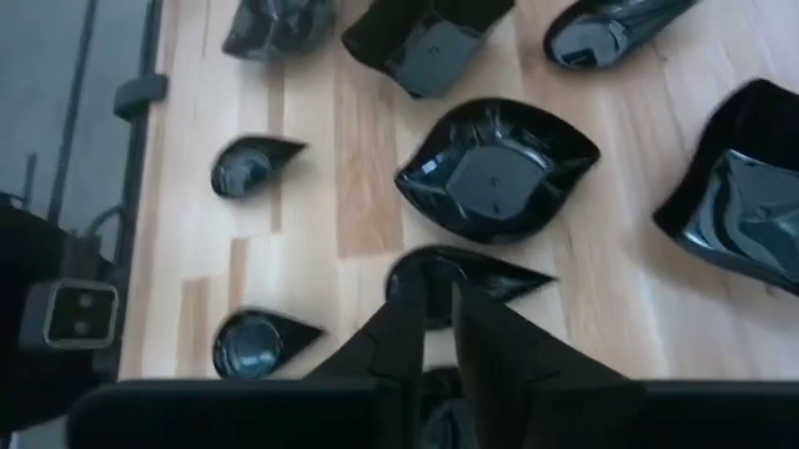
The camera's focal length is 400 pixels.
**Looking down the gripper's axis, how far ahead of the tips is the leaf-shaped plate near column 498, row 171?**
4.7 inches

**Work out how far left or right the leaf-shaped plate near column 498, row 171 is from the claw.**
right by 1.7 inches

